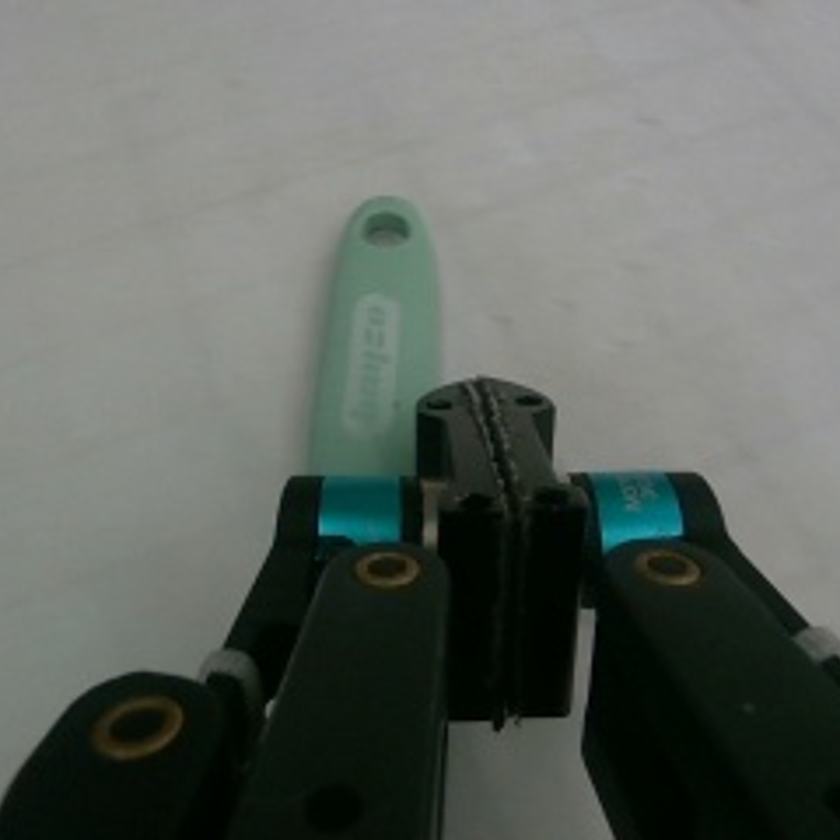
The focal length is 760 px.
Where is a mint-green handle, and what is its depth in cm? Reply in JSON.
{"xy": [379, 330], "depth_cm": 12.2}
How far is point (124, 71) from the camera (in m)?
0.15
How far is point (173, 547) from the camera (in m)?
0.11
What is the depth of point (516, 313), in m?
0.13
